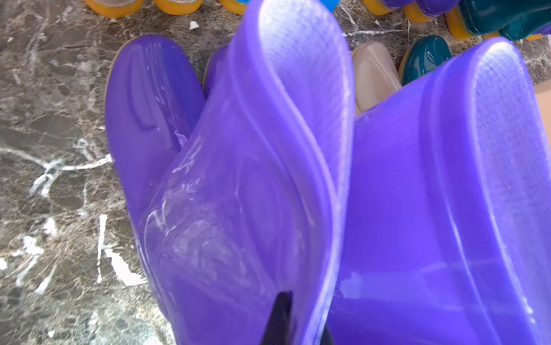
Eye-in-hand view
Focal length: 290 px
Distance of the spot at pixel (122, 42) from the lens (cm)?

29.4 cm

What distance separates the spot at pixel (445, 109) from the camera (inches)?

3.4 in

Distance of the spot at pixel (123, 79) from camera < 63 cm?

Yes

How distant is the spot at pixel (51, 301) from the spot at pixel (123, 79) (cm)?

18.6 cm

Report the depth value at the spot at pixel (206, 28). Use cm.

32.2 cm

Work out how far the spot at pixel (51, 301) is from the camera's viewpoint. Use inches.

10.8 in

